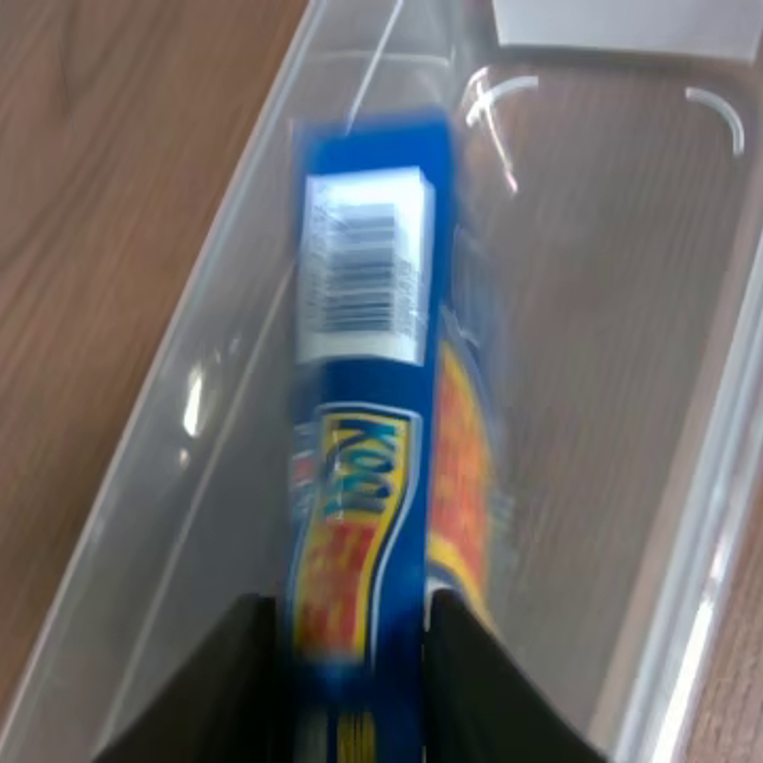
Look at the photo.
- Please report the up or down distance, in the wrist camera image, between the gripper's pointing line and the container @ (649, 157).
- 3.6 cm up
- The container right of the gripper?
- Yep
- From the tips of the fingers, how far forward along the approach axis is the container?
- 18.9 cm
